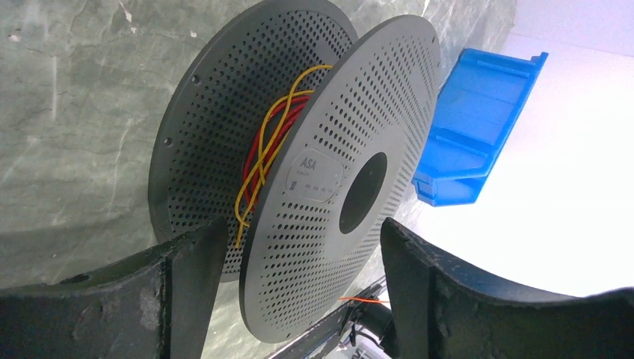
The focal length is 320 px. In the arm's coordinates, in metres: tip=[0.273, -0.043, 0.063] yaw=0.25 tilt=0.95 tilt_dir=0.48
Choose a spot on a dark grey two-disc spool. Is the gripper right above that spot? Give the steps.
Dark grey two-disc spool: pixel (344, 167)
Spot straight below the gripper: (303, 219)
Offset right in the picture ≈ 0.025 m
Offset up in the picture ≈ 0.016 m
Picture right, in the arm's axes = (cos(yaw), sin(yaw)) = (cos(0.25), sin(0.25)) = (0.969, 0.247)
Picture up, in the arm's axes = (-sin(yaw), cos(yaw)) = (-0.247, 0.969)
Move = offset right × picture right + offset up × picture up = 0.025 × (0.969, 0.247) + 0.016 × (-0.247, 0.969) = (0.020, 0.022) m
New position = tip + move = (0.273, -0.043) + (0.020, 0.022) = (0.293, -0.021) m
Length of the move = √(0.020² + 0.022²) = 0.030 m
Lined up (within 0.02 m)? 0.030 ≥ 0.02, so no
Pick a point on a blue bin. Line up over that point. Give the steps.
Blue bin: pixel (485, 93)
Spot straight below the gripper: (303, 219)
Offset right in the picture ≈ 0.426 m
Offset up in the picture ≈ -0.093 m, after correcting for the viewing angle (in raw pixels, the point is above the landing spot)
Picture right, in the arm's axes = (cos(yaw), sin(yaw)) = (cos(0.25), sin(0.25)) = (0.969, 0.247)
Picture up, in the arm's axes = (-sin(yaw), cos(yaw)) = (-0.247, 0.969)
Move = offset right × picture right + offset up × picture up = 0.426 × (0.969, 0.247) + (-0.093) × (-0.247, 0.969) = (0.436, 0.015) m
New position = tip + move = (0.273, -0.043) + (0.436, 0.015) = (0.709, -0.028) m
Length of the move = √(0.436² + 0.015²) = 0.436 m
Lined up before moving (within 0.02 m)? 0.436 ≥ 0.02, so no
